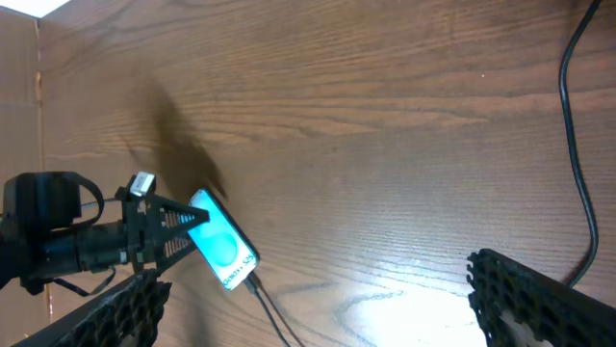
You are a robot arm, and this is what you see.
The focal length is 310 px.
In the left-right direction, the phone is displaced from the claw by twelve centimetres to the left.
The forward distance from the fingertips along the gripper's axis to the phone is thirty centimetres.
